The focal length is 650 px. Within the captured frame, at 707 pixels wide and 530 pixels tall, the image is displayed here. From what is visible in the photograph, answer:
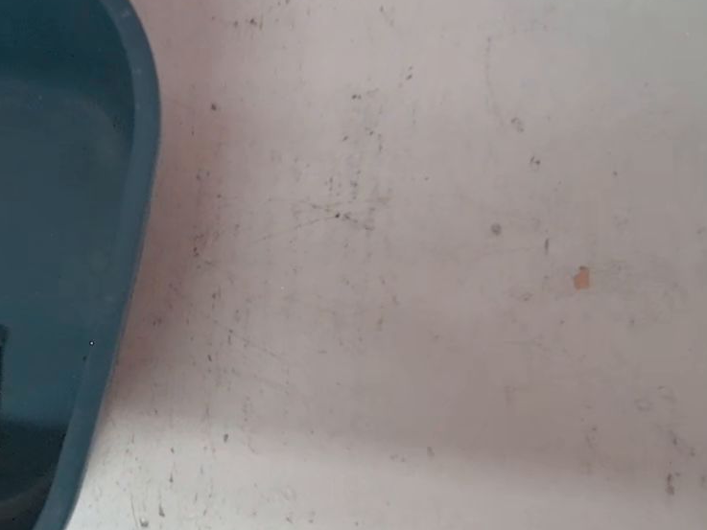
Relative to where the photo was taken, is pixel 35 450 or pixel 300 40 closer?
pixel 35 450

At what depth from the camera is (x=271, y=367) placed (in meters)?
0.199

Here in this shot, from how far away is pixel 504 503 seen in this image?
0.204m

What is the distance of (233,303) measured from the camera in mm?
201

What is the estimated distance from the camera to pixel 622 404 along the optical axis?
0.702 ft

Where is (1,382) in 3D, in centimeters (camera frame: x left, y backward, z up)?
(11.2, -18.4, -3.5)

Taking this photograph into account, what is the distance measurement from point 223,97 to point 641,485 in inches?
6.37

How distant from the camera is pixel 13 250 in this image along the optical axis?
19.1cm

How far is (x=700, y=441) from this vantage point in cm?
21.6

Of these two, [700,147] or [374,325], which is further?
[700,147]

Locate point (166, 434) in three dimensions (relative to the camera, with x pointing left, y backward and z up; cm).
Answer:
(5.8, -19.2, -4.9)

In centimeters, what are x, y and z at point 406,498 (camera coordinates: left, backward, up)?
(-1.3, -20.0, -6.4)

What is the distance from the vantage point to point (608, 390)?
0.214m

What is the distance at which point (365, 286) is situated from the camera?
0.681ft

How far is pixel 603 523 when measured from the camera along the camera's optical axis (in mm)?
208

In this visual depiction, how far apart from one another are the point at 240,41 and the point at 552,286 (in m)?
0.119

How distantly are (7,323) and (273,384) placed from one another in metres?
0.088

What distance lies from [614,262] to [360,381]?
8.0 centimetres

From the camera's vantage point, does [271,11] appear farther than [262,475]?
Yes

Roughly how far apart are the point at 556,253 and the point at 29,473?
0.172 m

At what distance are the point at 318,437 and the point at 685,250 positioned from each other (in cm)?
11.7
